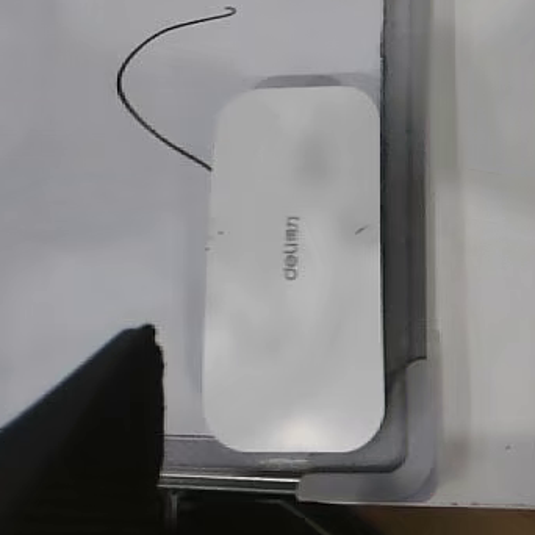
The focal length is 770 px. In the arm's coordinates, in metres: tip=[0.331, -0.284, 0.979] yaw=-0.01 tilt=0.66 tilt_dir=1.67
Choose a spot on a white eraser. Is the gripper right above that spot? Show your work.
White eraser: at (293, 266)
Spot straight below the gripper: (377, 382)
Gap right in the picture ≈ -0.028 m
Gap up in the picture ≈ 0.039 m
Picture right, in the arm's axes = (cos(yaw), sin(yaw)) = (cos(-0.01), sin(-0.01)) = (1.000, -0.010)
Picture up, in the arm's axes = (-sin(yaw), cos(yaw)) = (0.010, 1.000)
Move = gap right · picture right + gap up · picture up = -0.028 · (1.000, -0.010) + 0.039 · (0.010, 1.000) = (-0.028, 0.039) m
Goal = tip + move = (0.331, -0.284) + (-0.028, 0.039) = (0.303, -0.245) m
Distance to move = √((-0.028)² + 0.039²) = 0.048 m
Lined up (within 0.02 m)? 0.048 ≥ 0.02, so no
